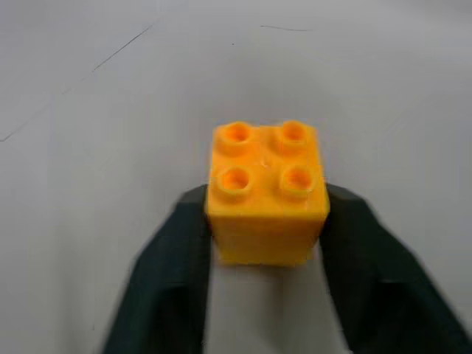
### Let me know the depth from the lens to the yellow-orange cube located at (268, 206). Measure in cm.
The yellow-orange cube located at (268, 206) is at a depth of 7.6 centimetres.

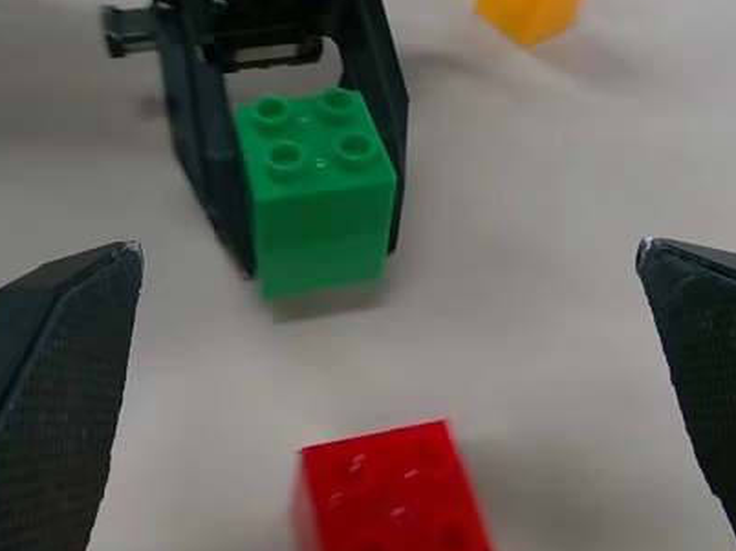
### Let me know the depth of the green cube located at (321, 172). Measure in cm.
The green cube located at (321, 172) is at a depth of 16.7 centimetres.

